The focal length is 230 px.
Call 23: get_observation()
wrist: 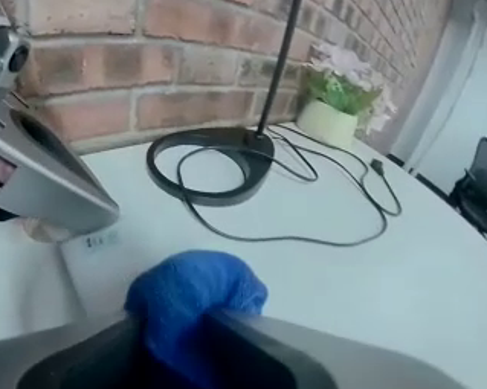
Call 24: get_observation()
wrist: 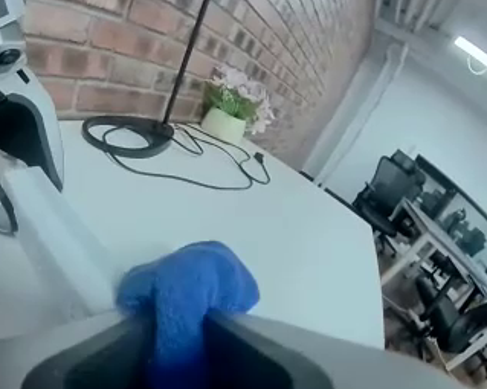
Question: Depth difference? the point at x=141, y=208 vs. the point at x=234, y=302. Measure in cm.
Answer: 13.7 centimetres

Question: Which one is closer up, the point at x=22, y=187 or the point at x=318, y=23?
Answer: the point at x=22, y=187

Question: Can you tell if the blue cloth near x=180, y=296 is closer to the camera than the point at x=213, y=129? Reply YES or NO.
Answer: YES

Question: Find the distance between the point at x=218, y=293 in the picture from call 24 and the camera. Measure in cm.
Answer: 11.1 centimetres

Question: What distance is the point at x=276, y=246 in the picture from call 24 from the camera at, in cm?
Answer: 34.0 centimetres

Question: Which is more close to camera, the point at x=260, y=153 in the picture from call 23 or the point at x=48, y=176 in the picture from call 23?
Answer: the point at x=48, y=176 in the picture from call 23

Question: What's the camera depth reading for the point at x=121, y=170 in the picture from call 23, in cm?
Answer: 23.3 centimetres

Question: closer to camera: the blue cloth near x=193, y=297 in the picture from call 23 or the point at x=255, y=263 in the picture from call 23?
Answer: the blue cloth near x=193, y=297 in the picture from call 23

